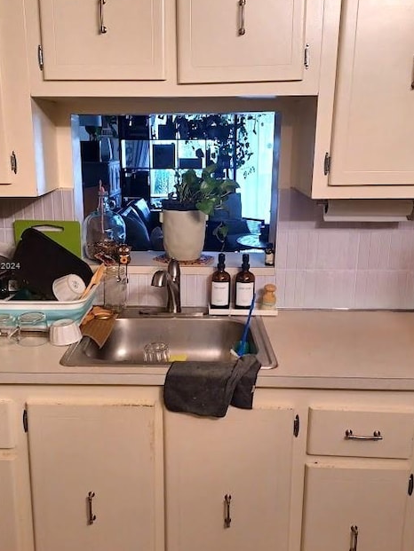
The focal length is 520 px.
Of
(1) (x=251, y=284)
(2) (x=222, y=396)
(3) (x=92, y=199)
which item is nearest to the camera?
(2) (x=222, y=396)

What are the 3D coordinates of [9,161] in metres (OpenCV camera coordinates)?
(-0.60, -0.35, 1.54)

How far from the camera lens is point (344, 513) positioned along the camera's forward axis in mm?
1503

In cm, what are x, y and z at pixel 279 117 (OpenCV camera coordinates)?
(25, -56, 184)

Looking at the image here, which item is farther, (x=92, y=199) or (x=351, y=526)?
(x=92, y=199)

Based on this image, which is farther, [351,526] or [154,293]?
[154,293]

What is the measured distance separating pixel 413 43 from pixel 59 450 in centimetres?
149

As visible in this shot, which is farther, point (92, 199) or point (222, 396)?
point (92, 199)

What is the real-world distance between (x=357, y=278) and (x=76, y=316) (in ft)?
3.28

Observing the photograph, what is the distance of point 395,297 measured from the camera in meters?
1.93

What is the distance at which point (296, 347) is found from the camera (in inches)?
62.8

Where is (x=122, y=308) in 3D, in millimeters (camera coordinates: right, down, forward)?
(-308, 119, 1888)

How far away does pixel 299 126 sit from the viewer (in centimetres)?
181

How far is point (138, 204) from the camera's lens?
3.40m

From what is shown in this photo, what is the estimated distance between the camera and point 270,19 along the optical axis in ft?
4.74

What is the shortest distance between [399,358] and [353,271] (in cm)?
45

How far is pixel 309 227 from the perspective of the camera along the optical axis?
1.89 metres

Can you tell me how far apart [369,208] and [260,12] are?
0.71 m

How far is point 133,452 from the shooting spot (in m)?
1.46

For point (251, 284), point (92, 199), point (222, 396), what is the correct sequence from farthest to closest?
point (92, 199)
point (251, 284)
point (222, 396)

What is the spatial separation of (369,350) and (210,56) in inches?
38.2

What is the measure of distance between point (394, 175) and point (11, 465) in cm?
138

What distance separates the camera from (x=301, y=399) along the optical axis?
56.9 inches
